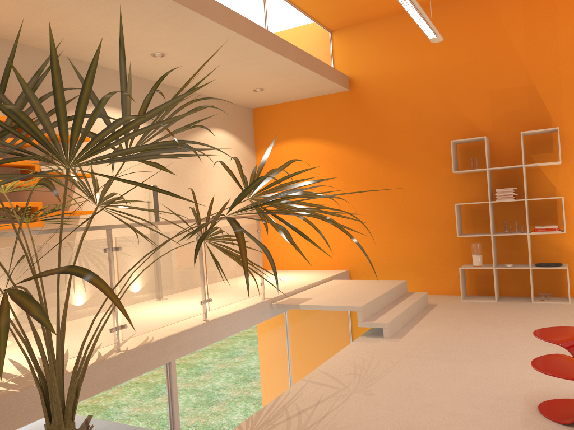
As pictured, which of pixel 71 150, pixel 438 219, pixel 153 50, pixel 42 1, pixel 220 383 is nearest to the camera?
pixel 71 150

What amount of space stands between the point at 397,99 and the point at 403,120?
0.98ft

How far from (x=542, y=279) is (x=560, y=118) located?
196 centimetres

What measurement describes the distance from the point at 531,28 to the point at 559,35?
33 centimetres

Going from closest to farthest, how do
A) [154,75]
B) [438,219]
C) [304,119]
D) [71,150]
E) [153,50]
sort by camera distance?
1. [71,150]
2. [153,50]
3. [154,75]
4. [438,219]
5. [304,119]

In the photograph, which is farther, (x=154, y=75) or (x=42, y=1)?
(x=154, y=75)

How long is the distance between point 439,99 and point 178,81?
11.1ft

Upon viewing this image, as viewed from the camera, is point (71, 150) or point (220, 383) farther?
point (220, 383)

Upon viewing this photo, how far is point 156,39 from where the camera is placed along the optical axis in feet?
15.2

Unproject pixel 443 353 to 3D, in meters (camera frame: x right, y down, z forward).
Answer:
(1.29, 1.14, 4.12)

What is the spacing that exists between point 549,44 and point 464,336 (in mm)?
3765

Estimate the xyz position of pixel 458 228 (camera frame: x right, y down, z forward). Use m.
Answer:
(2.15, 0.17, 6.22)

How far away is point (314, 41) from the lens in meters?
6.77

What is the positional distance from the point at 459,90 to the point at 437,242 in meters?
2.01

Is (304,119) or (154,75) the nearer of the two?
(154,75)

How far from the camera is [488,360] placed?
3854 millimetres

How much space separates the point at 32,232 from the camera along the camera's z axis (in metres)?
2.98

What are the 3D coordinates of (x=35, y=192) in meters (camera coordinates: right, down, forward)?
(-2.30, -0.20, 4.54)

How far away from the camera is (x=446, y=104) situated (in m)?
6.55

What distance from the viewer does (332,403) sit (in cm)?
320

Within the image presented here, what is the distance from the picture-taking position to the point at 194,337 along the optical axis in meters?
4.14

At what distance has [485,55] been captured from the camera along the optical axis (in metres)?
6.30

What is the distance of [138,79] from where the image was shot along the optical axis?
228 inches
